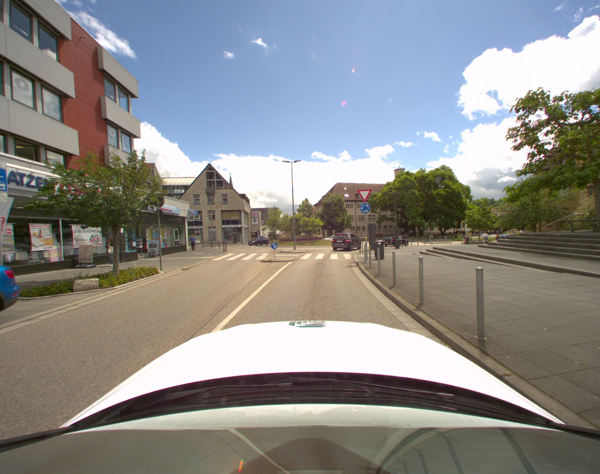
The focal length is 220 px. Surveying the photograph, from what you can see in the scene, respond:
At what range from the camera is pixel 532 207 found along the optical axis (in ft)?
84.2

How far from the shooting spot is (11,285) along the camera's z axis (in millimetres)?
4415

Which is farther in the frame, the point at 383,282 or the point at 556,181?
the point at 556,181

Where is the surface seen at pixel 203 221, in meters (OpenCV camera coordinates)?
(-20.77, -2.80, 46.23)

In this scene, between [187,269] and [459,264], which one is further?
[187,269]

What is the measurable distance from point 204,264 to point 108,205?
5.66 meters

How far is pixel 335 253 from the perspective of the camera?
19.0m

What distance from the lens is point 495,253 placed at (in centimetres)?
996

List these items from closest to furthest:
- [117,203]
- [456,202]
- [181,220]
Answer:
[117,203] < [181,220] < [456,202]

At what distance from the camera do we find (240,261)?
1354 cm

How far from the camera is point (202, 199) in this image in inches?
1830

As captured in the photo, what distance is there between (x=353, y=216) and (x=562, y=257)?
60.5 meters

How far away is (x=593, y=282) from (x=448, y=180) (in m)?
52.4

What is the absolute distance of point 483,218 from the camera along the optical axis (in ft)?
104

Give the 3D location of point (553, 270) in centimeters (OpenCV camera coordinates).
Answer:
(741, 103, 667)

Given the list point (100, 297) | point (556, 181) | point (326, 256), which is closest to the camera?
point (100, 297)

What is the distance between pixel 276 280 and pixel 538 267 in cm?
859

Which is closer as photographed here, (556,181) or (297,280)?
(297,280)

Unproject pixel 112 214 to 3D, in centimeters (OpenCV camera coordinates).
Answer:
(-710, -78, 831)

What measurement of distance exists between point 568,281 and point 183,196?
5187cm

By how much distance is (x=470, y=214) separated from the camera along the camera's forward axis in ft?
109

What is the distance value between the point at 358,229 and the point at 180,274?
62640 mm

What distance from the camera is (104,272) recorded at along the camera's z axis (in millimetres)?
10208
